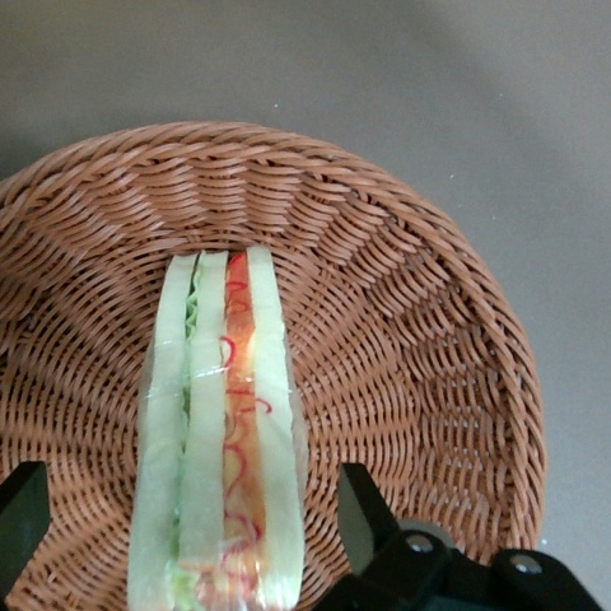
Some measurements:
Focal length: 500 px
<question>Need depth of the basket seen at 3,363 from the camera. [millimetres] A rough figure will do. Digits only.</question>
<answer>238</answer>
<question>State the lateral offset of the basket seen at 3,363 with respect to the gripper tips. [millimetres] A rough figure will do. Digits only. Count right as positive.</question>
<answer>-99</answer>
